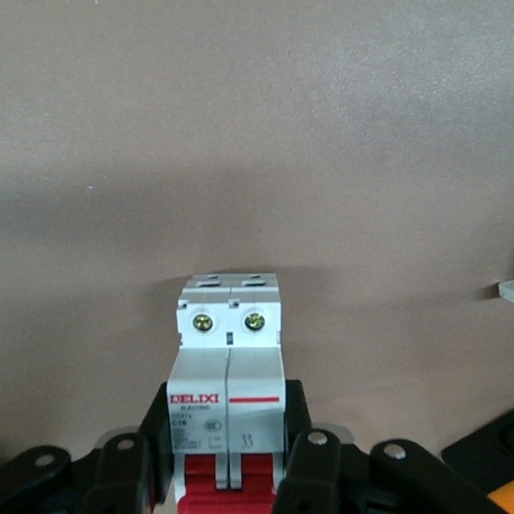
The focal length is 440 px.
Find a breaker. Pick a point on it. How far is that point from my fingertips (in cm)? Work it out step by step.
Where the fingertips would meet: at (231, 404), depth ~ 16.4 cm
Breaker: at (226, 384), depth ~ 13.3 cm
Forward = object depth - fingertip depth = 13.3 - 16.4 = -3.1 cm
Right of the fingertips ~ 0.1 cm
Down from the fingertips ~ -1.7 cm
Distance = sqrt(forward**2 + right**2 + down**2) = sqrt((-3.1)**2 + 0.1**2 + (-1.7)**2) = 3.5 cm
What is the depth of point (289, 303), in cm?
19.2
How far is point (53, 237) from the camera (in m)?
0.18
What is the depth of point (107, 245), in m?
0.18
